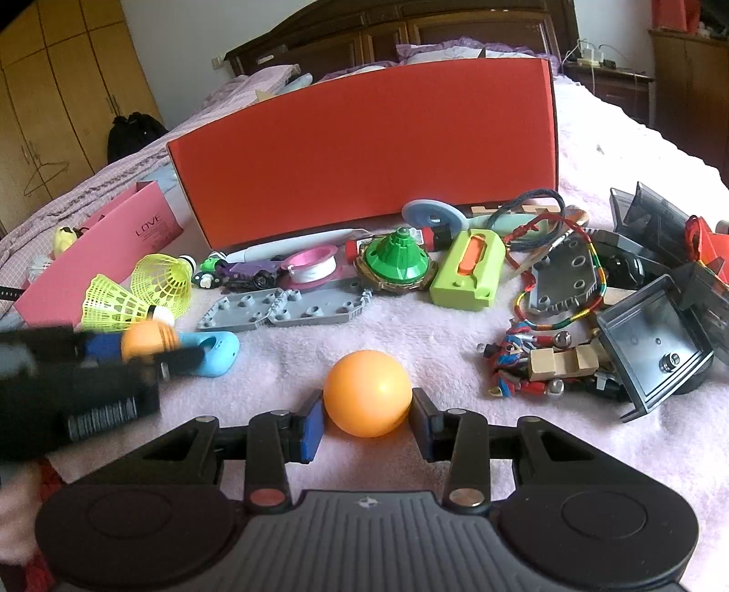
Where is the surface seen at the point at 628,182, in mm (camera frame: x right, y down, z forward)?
(287, -149, 271)

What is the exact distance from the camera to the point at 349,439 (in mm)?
153

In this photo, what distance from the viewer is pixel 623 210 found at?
19.0cm

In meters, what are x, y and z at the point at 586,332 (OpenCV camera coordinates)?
(0.123, 0.008, 0.164)

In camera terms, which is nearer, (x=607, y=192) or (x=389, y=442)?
(x=389, y=442)

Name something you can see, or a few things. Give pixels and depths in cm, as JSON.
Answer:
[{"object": "grey plate", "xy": [279, 310], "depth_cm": 22.8}, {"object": "lime case", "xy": [469, 273], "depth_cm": 20.4}, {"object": "pink box", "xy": [104, 255], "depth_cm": 35.9}, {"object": "big red box", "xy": [364, 150], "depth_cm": 24.1}]

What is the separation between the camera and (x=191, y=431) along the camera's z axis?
0.079m

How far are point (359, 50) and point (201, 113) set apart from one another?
907 mm

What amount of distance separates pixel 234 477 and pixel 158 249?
1.367ft

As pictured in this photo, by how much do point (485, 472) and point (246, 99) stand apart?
5.468 feet

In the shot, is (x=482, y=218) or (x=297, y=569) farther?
(x=482, y=218)

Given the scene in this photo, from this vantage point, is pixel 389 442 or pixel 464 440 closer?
pixel 464 440

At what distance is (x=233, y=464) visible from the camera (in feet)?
0.471

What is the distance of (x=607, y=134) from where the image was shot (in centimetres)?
40.6

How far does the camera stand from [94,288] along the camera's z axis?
217 mm

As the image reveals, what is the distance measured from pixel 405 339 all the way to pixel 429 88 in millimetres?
180

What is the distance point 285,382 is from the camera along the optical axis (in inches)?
7.39

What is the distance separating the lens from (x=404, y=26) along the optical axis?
1298 mm
